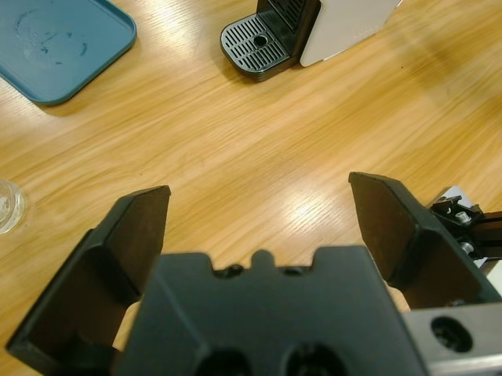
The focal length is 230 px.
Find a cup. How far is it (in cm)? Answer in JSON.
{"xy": [9, 205], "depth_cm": 25.3}
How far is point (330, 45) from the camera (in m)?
0.331
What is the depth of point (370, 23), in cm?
34.6
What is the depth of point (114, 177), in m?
0.279
